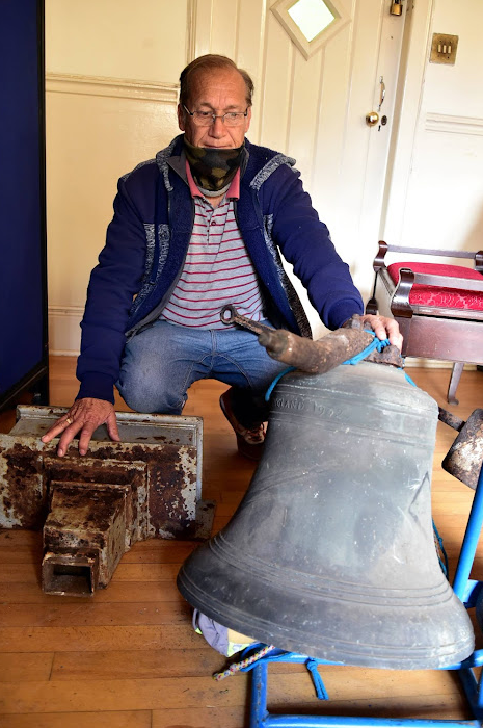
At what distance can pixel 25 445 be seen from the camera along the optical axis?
1.42m

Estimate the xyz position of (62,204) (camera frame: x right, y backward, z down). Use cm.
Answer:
(-83, -299, -74)

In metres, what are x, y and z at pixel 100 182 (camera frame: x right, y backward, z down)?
(-0.65, -2.96, -0.83)

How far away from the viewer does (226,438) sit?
2206 millimetres

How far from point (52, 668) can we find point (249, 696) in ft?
1.15

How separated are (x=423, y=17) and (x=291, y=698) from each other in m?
2.93

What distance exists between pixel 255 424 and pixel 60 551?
0.87m

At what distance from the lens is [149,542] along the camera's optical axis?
1.54 metres

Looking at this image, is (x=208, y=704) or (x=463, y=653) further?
(x=208, y=704)

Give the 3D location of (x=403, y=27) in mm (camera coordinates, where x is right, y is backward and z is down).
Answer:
(761, -3022, -1578)

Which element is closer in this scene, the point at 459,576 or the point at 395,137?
the point at 459,576

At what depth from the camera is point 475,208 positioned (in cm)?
320

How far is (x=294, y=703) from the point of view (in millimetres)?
1092

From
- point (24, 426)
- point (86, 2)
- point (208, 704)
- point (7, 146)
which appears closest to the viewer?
point (208, 704)

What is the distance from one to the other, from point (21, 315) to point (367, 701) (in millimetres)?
1507

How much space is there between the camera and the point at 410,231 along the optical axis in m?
3.20

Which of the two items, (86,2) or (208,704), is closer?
(208,704)

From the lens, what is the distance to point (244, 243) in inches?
65.5

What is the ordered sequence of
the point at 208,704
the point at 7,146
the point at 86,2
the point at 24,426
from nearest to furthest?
1. the point at 208,704
2. the point at 24,426
3. the point at 7,146
4. the point at 86,2

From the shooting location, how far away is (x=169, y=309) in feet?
5.68

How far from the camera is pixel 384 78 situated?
121 inches

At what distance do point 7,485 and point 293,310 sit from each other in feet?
2.71

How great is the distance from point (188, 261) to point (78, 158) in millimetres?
1555
